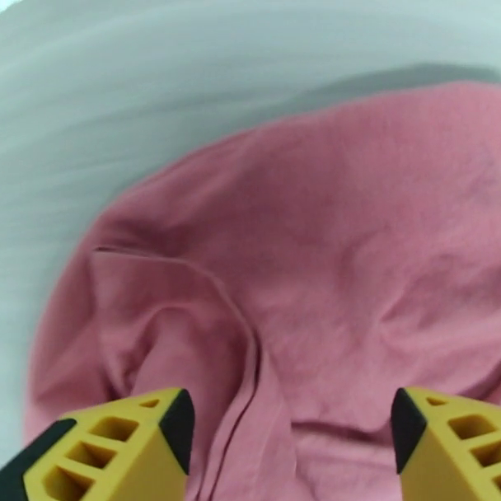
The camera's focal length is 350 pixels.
Does the pink cloth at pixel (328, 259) appear on the left or right relative to the tool tip? Answer: Easy: right.
Depth to the pink cloth, please. Answer: About 14.1 cm.
Up or down relative to the camera picture to get the arm pointing at the pink cloth? Answer: Move the hand up.
